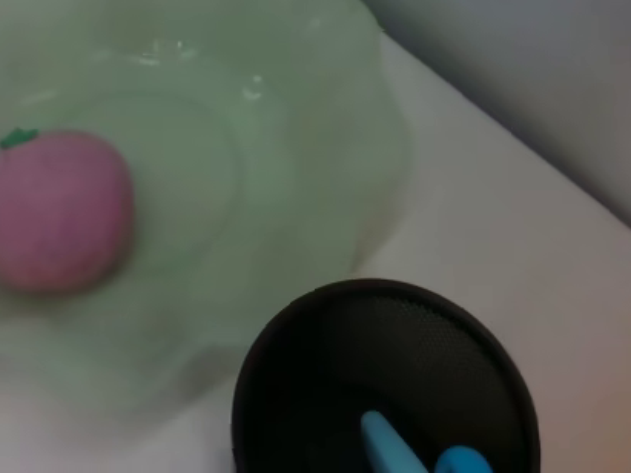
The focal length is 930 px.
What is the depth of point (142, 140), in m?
0.413
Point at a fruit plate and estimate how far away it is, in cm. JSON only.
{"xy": [309, 72], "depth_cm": 40.2}
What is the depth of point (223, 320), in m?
0.350
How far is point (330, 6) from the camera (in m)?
0.397
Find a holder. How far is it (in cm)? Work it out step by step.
Pixel: (387, 380)
Edges: (238, 376), (521, 376)
Size in the image = 521 − 238 = 283 px
True size ≈ 7.9 cm
Depth = focal length × true size / size in the image = 930 × 7.9 / 283 = 26.0 cm
